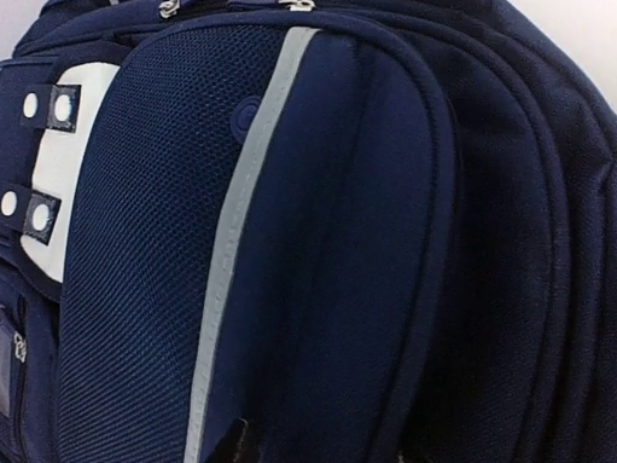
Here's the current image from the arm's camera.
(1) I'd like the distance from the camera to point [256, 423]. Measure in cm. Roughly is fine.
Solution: roughly 10 centimeters
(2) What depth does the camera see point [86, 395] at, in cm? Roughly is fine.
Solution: roughly 13 centimeters
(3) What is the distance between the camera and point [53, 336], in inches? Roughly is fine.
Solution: roughly 7 inches
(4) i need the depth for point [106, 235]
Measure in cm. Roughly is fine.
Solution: roughly 13 centimeters
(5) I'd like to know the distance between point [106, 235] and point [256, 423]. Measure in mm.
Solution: roughly 80 millimeters
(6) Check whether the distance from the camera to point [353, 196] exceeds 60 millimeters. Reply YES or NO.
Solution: YES
